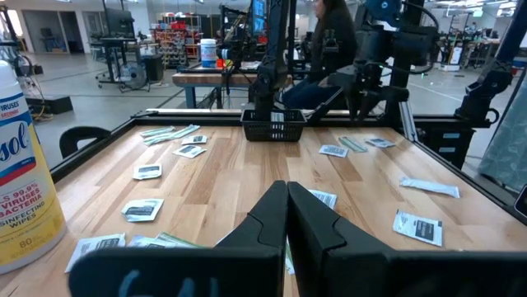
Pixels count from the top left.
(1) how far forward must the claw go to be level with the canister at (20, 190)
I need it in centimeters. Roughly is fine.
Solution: The canister at (20, 190): 15 centimeters.
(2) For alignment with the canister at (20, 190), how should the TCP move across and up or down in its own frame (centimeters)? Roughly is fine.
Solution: It's 27 centimeters left and 8 centimeters down in the gripper's frame.
